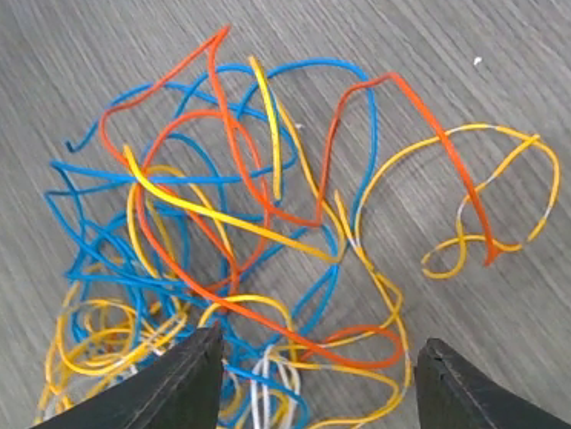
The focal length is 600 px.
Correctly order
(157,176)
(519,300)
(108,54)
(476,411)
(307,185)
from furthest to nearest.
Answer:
(108,54) > (157,176) > (307,185) > (519,300) > (476,411)

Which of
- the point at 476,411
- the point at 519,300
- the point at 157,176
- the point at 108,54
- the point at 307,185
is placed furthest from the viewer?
the point at 108,54

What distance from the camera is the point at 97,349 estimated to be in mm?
237

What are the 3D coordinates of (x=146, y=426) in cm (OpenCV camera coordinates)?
(-2.0, 3.1, 8.7)

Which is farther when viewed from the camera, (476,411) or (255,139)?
(255,139)

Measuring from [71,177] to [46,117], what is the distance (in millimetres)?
32

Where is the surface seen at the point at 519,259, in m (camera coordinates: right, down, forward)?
(0.084, 0.016, 0.210)

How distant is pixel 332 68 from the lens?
246 millimetres

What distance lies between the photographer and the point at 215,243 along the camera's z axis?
0.243 m

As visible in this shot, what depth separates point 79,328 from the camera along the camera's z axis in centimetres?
25.2

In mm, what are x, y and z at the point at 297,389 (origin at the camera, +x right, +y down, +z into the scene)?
(4, 67, 224)

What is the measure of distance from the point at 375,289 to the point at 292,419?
2.30 inches

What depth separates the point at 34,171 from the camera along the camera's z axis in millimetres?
284

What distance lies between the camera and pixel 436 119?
0.229 meters

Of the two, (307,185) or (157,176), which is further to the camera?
(157,176)

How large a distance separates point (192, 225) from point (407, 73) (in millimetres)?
106

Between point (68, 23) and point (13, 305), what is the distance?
13.1 centimetres

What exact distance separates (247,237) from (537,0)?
0.465 feet

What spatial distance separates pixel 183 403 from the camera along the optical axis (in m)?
0.108

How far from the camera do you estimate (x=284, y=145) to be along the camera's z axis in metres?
0.247

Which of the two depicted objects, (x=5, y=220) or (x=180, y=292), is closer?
(x=180, y=292)

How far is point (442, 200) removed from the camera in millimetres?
223

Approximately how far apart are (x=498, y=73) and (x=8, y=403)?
248 millimetres
